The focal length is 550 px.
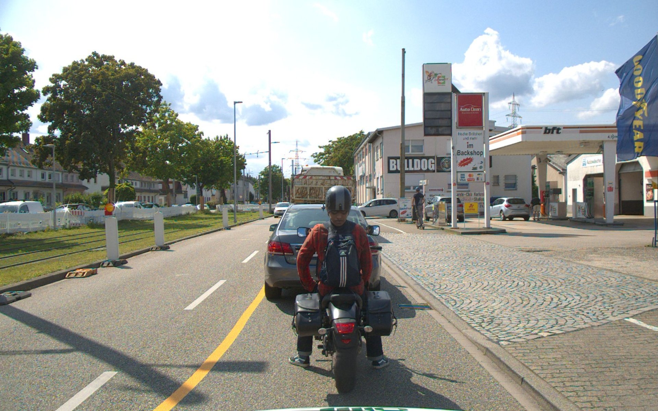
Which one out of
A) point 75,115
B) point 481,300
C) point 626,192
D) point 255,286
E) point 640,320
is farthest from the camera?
point 626,192

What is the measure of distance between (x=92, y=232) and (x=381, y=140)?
2805cm

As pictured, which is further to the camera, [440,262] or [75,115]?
[75,115]

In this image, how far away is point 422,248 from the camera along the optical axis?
17.1 m

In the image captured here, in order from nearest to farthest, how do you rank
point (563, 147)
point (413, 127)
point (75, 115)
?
point (563, 147)
point (75, 115)
point (413, 127)

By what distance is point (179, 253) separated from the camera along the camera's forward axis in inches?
658

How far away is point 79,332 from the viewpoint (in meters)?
6.71

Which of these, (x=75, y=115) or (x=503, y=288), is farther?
(x=75, y=115)

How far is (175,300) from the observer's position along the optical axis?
8.74 meters

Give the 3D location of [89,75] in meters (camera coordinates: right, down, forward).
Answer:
(-17.41, -8.56, 39.36)

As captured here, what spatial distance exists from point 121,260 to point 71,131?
2817cm

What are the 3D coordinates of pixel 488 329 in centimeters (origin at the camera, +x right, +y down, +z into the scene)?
(183, 145, 657)

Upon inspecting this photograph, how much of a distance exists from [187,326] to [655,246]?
47.6ft

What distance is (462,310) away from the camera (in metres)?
7.86

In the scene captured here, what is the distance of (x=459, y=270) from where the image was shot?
11.9 meters

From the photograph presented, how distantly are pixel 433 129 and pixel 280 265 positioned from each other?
19.0m

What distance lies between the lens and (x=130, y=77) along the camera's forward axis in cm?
3921

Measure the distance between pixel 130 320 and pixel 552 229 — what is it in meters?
22.2

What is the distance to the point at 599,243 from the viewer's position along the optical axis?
17.9 m

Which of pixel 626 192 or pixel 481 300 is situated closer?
pixel 481 300

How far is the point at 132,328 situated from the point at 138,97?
38056 millimetres

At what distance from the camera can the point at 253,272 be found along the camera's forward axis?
12107mm

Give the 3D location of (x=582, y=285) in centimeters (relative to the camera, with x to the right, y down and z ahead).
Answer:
(417, 133, 931)
